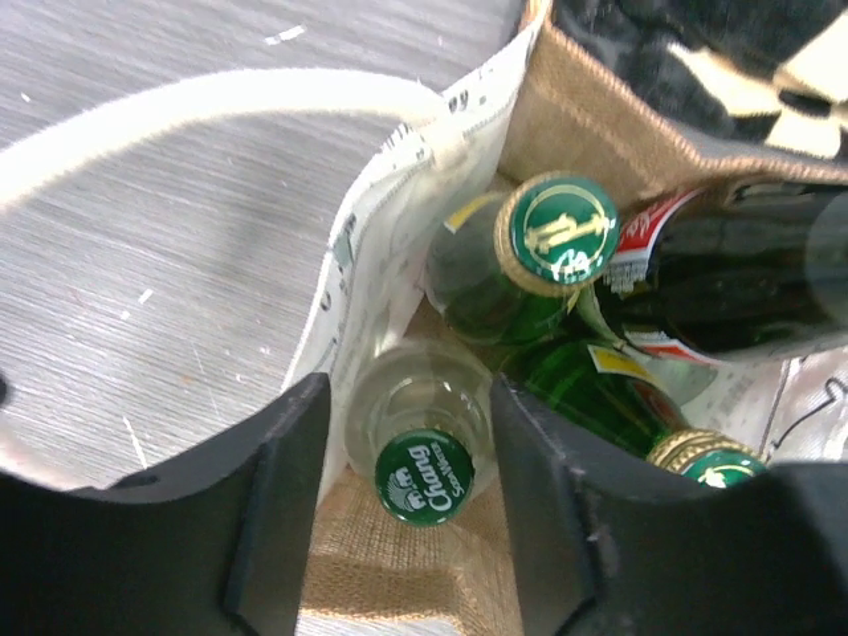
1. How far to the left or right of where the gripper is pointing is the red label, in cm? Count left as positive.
-7.4
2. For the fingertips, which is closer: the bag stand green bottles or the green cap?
green cap
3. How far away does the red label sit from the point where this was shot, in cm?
16.6
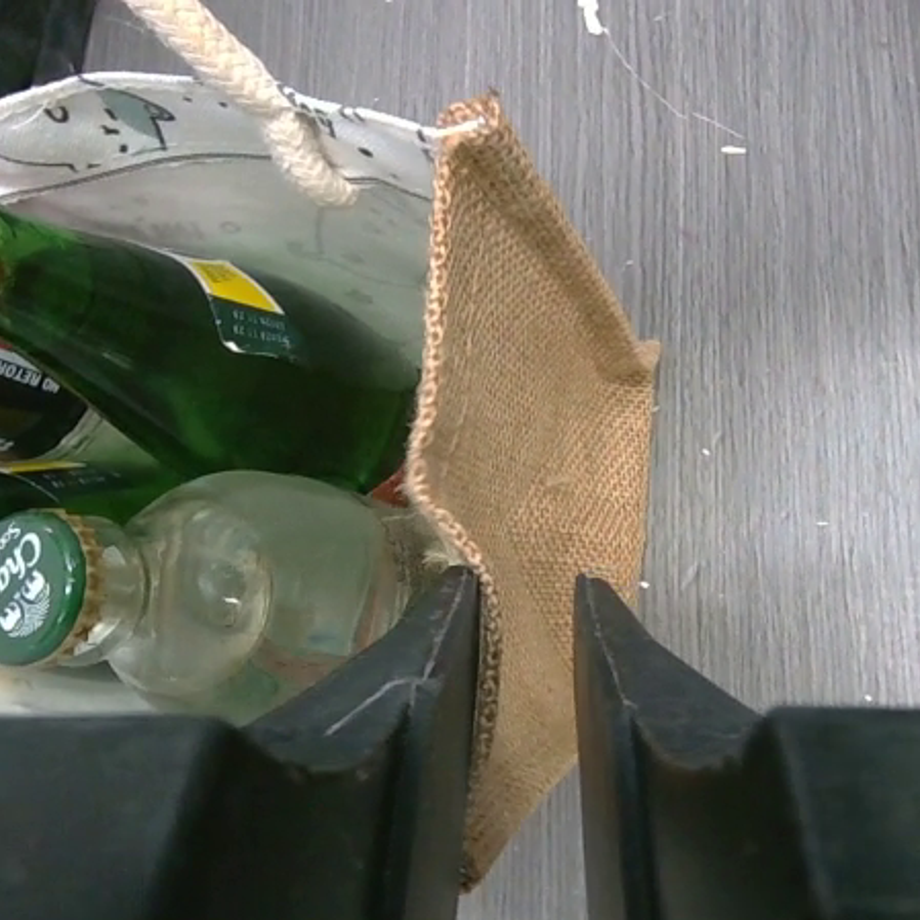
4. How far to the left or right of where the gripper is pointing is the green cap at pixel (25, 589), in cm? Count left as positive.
8.4
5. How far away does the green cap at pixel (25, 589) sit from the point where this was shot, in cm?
13.4
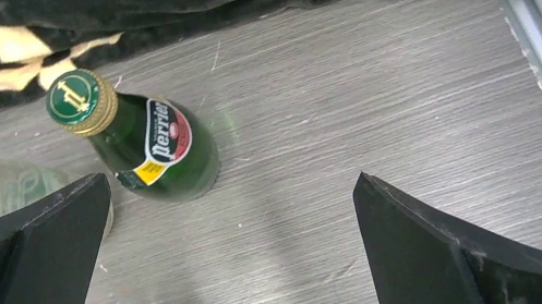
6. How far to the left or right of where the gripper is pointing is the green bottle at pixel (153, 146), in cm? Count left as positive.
4.3
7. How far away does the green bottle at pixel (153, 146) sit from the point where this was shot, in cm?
23.2
